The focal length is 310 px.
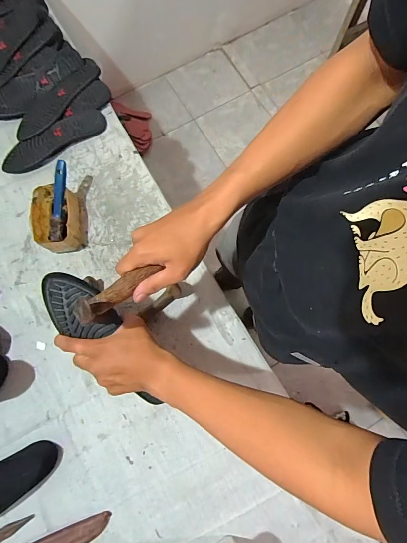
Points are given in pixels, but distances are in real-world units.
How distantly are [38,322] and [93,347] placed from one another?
0.268 metres

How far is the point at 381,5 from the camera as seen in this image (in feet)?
0.854

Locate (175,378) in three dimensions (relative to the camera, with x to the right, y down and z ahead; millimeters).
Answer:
(-34, 132, 389)

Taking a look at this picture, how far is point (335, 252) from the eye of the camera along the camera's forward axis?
0.305 m

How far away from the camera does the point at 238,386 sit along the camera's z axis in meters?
0.369

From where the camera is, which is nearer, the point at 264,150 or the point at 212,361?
the point at 264,150

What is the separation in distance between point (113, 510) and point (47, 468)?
139 millimetres

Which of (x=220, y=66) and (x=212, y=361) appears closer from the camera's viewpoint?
(x=212, y=361)

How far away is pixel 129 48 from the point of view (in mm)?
1447

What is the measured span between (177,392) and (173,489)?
0.999 feet

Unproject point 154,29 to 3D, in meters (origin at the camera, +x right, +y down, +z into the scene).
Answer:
(-0.224, -1.105, 1.436)

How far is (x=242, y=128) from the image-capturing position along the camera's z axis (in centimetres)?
151.6

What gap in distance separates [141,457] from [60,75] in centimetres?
82.5

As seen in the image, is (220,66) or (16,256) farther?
(220,66)

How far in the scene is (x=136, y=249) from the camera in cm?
36.4

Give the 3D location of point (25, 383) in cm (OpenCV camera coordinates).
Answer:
(-34.1, 21.4, 60.0)

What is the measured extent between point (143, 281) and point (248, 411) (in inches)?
7.30

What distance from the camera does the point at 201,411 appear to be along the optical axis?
358 mm

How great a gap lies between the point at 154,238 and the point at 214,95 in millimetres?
1474

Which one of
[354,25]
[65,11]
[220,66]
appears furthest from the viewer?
[220,66]

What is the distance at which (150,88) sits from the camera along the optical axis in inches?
60.52

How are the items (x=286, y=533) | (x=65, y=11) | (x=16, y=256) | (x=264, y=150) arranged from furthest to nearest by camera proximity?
(x=65, y=11) > (x=16, y=256) > (x=286, y=533) > (x=264, y=150)

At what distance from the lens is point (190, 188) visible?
1392 millimetres
